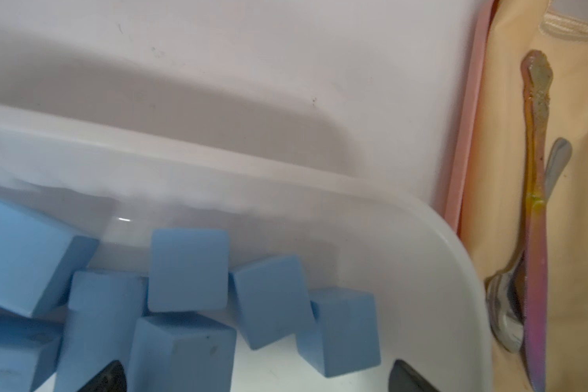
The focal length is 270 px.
Going straight to the blue block at (12, 261) from the blue cube at (187, 285), does the wrist move toward the image's left or right side?
left

To slide the blue block at (12, 261) toward the blue cube at (187, 285), which way should I push it, right or left, from the camera's view?
right

